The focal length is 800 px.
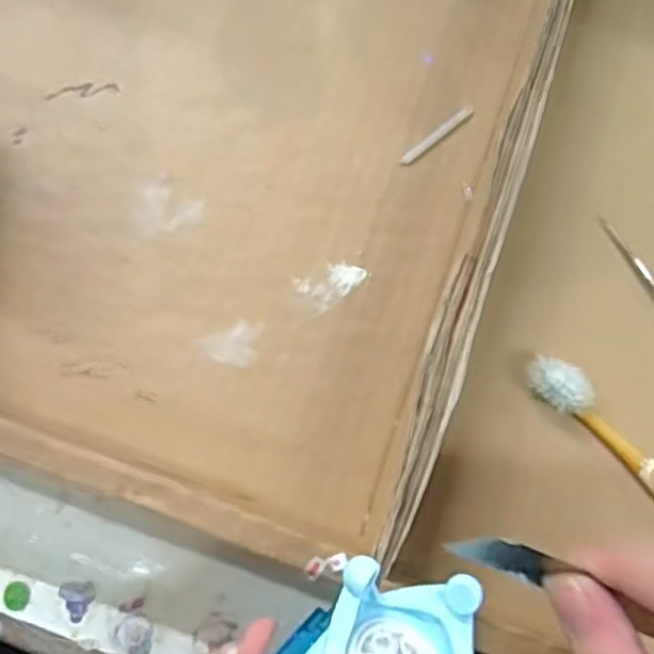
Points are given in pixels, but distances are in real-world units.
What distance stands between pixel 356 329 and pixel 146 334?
0.299 ft

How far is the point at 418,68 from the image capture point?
1.259ft

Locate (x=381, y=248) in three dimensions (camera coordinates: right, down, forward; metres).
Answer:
(0.025, -0.036, 0.360)

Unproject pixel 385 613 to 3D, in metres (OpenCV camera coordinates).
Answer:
(0.019, 0.092, 0.263)

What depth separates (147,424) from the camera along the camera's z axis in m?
0.336

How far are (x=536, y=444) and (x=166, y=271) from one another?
0.577 feet

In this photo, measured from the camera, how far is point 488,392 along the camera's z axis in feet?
1.122

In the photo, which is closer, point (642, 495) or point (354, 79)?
point (642, 495)

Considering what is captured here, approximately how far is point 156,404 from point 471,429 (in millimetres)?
133

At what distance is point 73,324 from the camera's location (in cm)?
34.7

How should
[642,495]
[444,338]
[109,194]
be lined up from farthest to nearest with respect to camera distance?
1. [109,194]
2. [642,495]
3. [444,338]

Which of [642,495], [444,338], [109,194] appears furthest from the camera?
[109,194]

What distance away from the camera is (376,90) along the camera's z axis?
0.382 metres

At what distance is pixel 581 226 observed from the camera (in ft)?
1.186

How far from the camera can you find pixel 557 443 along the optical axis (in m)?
0.338

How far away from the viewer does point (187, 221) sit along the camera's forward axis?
14.18 inches

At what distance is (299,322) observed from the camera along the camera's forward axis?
1.147 ft

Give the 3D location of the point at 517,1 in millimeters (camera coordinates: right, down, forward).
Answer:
(96, -163, 390)

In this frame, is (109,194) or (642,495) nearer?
(642,495)

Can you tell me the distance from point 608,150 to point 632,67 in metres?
0.048

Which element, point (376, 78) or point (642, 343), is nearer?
point (642, 343)

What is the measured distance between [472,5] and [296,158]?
123 mm
